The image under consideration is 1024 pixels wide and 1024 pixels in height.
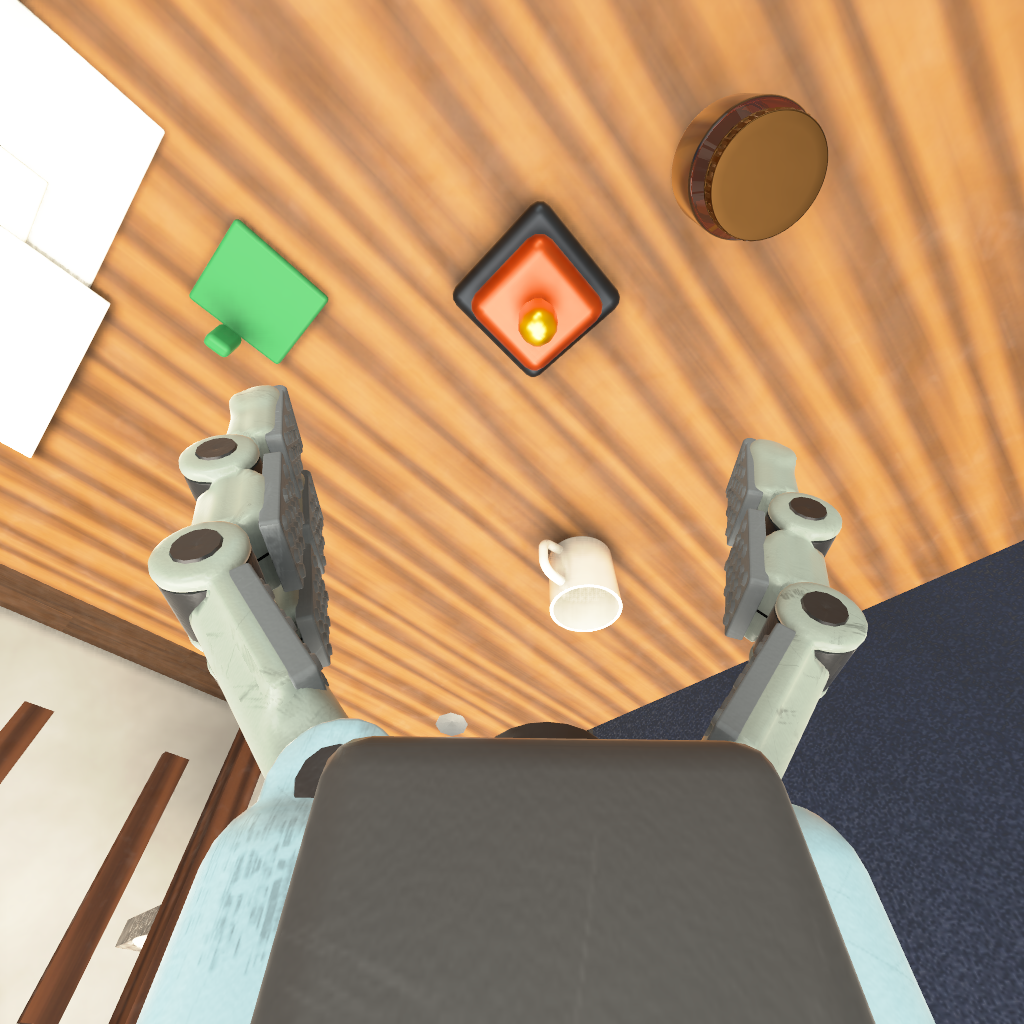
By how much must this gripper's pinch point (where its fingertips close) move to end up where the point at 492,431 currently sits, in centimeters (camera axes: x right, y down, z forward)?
(-2.3, -7.2, 40.6)

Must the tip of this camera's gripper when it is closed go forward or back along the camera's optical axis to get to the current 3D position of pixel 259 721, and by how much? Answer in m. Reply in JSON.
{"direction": "back", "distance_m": 0.079}

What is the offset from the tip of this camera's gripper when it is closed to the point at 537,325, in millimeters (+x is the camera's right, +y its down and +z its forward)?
(16, -125, 241)

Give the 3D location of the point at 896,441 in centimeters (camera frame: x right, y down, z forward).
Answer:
(40.9, -7.5, 55.1)

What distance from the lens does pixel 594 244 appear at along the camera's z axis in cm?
43.5

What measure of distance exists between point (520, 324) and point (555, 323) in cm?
2.6

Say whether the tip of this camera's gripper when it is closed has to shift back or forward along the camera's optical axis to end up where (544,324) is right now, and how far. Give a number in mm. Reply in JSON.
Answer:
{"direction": "forward", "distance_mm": 240}

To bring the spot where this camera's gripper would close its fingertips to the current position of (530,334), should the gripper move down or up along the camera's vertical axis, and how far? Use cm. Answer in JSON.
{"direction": "up", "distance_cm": 12.0}

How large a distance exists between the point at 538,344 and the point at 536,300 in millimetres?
35

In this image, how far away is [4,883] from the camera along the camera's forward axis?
155.7 centimetres

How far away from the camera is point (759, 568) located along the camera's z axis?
0.102m

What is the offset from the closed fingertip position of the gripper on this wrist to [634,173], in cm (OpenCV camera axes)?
(9.3, -24.9, 25.8)

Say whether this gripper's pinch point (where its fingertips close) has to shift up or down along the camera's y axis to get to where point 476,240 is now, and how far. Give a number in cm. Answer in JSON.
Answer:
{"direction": "up", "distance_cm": 21.4}

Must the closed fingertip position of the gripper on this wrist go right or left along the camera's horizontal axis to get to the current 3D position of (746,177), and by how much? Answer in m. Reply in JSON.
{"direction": "right", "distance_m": 0.146}

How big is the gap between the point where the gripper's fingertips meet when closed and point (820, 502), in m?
0.074

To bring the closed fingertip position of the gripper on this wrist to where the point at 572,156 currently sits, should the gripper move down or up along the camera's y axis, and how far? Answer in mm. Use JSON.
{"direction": "up", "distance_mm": 258}

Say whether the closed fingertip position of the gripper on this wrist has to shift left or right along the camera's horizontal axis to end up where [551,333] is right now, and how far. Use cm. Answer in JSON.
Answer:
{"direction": "right", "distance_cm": 2.7}

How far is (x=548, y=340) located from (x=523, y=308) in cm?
3.2

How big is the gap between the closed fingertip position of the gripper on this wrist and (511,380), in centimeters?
38.7

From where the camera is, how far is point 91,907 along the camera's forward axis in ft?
2.861
